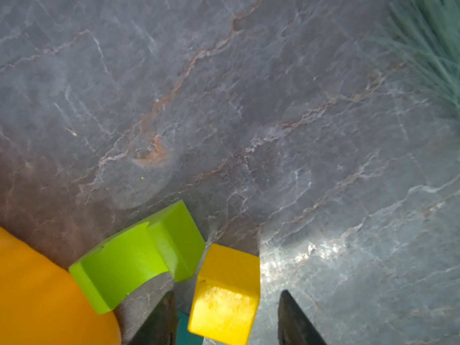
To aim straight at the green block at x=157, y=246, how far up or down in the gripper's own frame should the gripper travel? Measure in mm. Roughly 23 millimeters up.
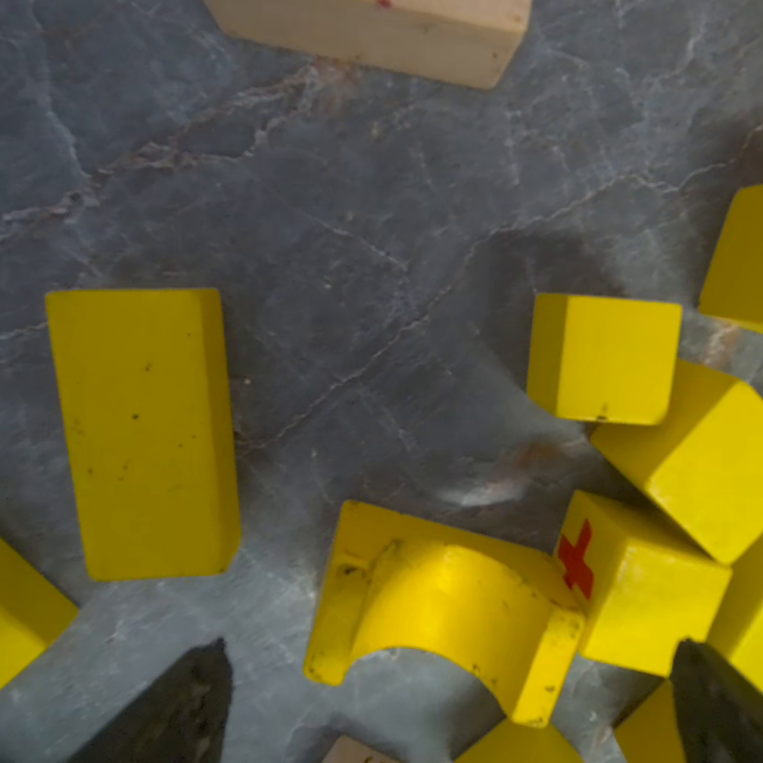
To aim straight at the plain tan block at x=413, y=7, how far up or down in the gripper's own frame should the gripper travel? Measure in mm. Roughly 103 millimeters up.
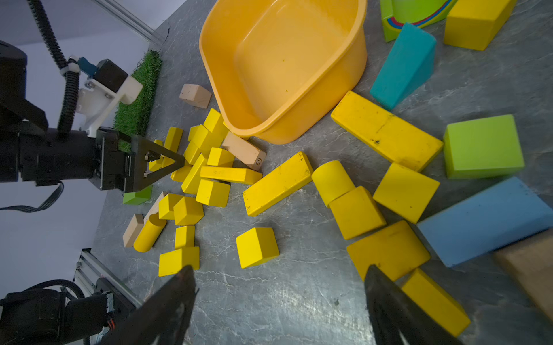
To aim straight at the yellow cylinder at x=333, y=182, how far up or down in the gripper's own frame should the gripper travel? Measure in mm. Roughly 4 millimeters up.
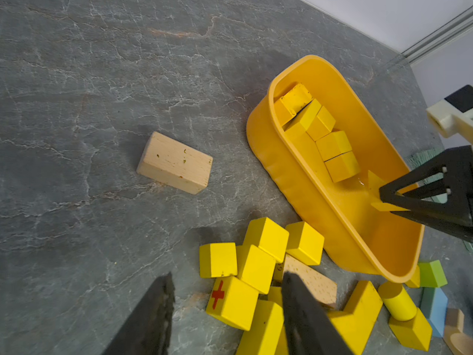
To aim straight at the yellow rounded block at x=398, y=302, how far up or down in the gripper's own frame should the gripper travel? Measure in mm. Roughly 200 millimeters down.
